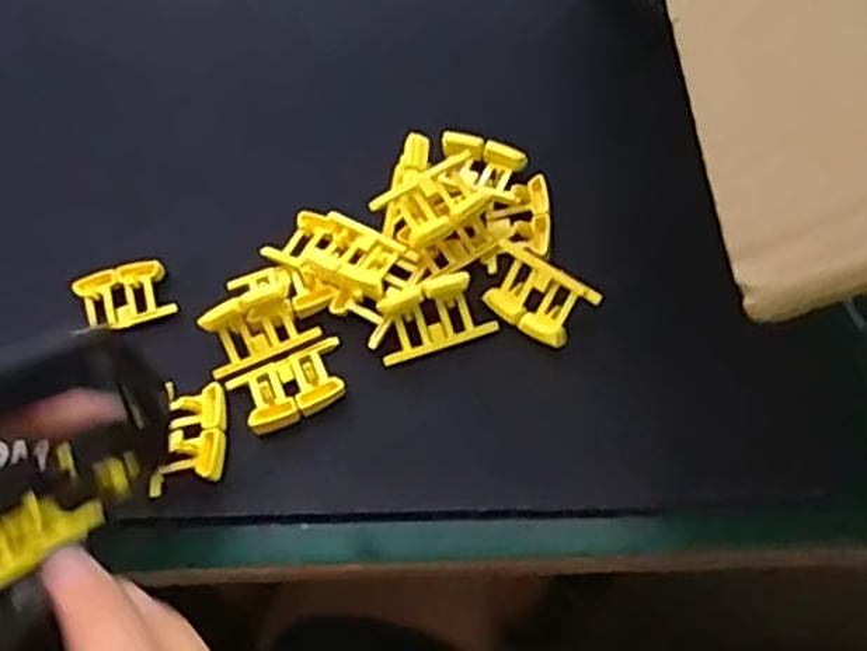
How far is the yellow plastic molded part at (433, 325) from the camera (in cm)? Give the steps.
Endpoints: (382, 359), (498, 323)
Real size: about 4.6 cm
Size in pixels = sqrt((498 - 382)^2 + (359 - 323)^2) = 121 px
Focal length: about 820 px
Distance = focal length * real size / size in pixels = 820 * 4.6 / 121 = 31.2 cm
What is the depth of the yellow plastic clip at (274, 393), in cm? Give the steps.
Endpoints: (227, 390), (339, 342)
Real size: about 4.6 cm
Size in pixels = sqrt((339 - 227)^2 + (390 - 342)^2) = 122 px
Distance = focal length * real size / size in pixels = 820 * 4.6 / 122 = 30.9 cm
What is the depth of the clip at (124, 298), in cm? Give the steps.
Endpoints: (76, 296), (165, 268)
Real size: about 3.8 cm
Size in pixels = sqrt((165 - 76)^2 + (296 - 268)^2) = 93 px
Distance = focal length * real size / size in pixels = 820 * 3.8 / 93 = 33.5 cm
